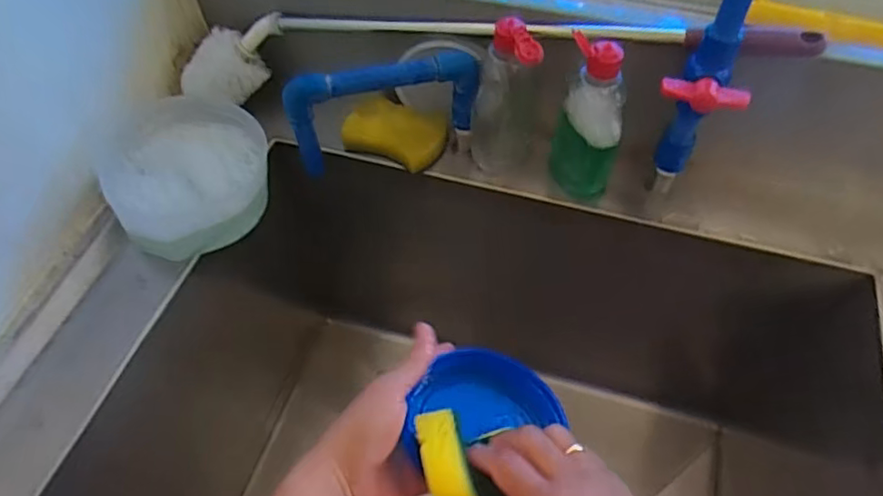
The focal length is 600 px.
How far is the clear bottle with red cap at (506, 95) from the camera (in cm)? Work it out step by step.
Edge pixels: (519, 18), (493, 174)
Physical span ~ 15.1 cm
Span in the image = sqrt((519 - 493)**2 + (174 - 18)**2) = 158 px
Distance = focal length * physical span / span in the image = 600 * 15.1 / 158 = 57.3 cm
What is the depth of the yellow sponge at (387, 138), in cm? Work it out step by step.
Edge pixels: (343, 119), (445, 149)
Physical span ~ 11.0 cm
Span in the image = sqrt((445 - 343)**2 + (149 - 119)**2) = 106 px
Distance = focal length * physical span / span in the image = 600 * 11.0 / 106 = 62.3 cm
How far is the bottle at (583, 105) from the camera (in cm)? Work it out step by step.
Edge pixels: (608, 40), (575, 199)
Physical span ~ 14.8 cm
Span in the image = sqrt((608 - 575)**2 + (199 - 40)**2) = 162 px
Distance = focal length * physical span / span in the image = 600 * 14.8 / 162 = 54.8 cm
